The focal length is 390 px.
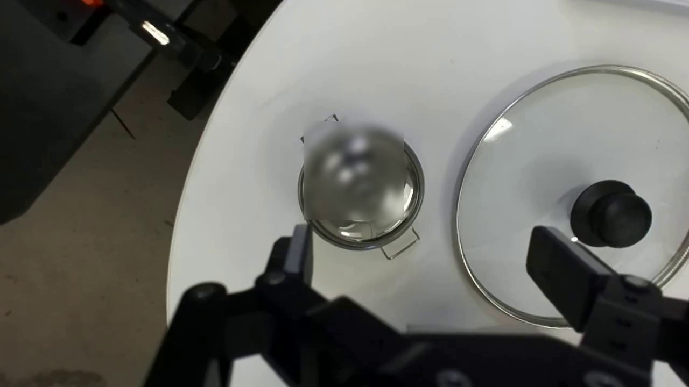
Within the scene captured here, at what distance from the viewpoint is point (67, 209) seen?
1100mm

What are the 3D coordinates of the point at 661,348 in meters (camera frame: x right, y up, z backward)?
(0.092, -0.044, -0.115)

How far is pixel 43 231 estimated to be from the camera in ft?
3.65

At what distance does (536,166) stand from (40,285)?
1.36 m

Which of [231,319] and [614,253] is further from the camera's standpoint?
[614,253]

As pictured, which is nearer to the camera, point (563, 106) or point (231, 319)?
point (231, 319)

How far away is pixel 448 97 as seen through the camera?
33.8 centimetres

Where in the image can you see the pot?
(401, 244)

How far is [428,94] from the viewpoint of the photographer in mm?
336

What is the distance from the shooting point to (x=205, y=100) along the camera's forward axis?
981 mm

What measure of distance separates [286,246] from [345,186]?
0.528 feet

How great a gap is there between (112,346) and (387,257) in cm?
120.9

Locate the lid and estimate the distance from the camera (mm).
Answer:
(358,183), 295 mm

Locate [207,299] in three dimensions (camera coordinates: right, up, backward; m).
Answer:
(-0.036, -0.027, -0.102)

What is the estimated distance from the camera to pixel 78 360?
1.22 meters

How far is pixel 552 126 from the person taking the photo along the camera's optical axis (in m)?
0.35

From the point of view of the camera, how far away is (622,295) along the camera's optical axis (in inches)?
4.33

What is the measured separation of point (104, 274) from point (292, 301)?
4.173 ft

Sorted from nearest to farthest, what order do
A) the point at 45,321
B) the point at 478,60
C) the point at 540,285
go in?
the point at 540,285 → the point at 478,60 → the point at 45,321
